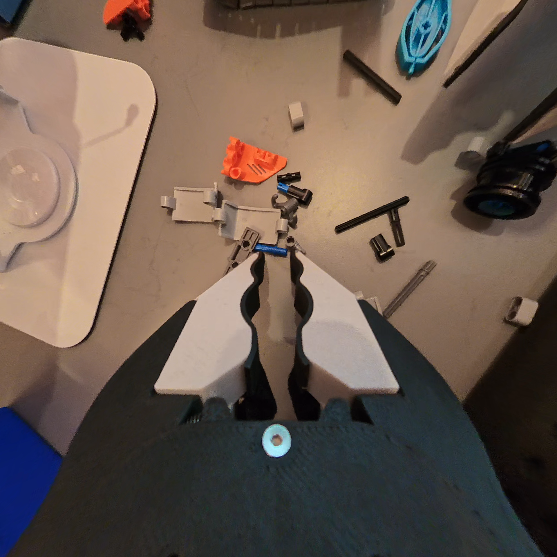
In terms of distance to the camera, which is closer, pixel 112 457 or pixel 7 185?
pixel 112 457

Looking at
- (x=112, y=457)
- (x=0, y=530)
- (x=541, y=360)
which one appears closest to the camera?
(x=112, y=457)

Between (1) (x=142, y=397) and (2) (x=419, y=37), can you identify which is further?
(2) (x=419, y=37)

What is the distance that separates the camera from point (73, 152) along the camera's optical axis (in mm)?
184

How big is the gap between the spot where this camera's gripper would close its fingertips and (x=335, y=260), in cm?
3.8

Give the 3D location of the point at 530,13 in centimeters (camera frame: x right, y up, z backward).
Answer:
(14.5, 15.3, -13.5)

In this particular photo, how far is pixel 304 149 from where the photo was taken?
0.518ft

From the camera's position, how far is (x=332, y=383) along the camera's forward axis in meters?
0.065

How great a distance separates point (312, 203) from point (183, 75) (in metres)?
0.136

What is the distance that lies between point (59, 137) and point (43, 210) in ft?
0.197

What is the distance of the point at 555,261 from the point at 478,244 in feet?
0.133

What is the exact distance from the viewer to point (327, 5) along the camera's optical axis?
0.505 feet

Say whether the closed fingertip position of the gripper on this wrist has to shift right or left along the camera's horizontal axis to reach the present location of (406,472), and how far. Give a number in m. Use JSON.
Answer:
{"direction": "right", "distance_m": 0.024}

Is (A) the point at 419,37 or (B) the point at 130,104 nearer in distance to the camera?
(A) the point at 419,37

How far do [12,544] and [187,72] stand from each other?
324 millimetres

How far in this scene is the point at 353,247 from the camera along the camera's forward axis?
0.153 m

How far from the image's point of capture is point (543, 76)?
5.27 inches

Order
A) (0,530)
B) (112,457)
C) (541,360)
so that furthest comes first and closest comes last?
(0,530) → (541,360) → (112,457)

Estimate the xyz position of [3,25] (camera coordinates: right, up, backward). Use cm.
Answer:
(-22.5, 20.8, -19.1)

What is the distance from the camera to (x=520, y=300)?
0.446 ft

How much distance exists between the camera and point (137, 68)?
17.4cm

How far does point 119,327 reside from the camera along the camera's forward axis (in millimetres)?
183

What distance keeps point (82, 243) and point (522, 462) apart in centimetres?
31.1

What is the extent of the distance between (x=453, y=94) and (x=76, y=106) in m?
0.269

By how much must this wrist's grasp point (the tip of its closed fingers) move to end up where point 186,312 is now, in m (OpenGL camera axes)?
(-0.035, -0.028, 0.063)

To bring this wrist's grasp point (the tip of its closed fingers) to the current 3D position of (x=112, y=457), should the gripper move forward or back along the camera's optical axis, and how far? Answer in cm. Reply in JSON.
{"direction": "back", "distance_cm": 10.2}

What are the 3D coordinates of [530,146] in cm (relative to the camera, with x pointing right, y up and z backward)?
(12.6, 6.6, -11.7)
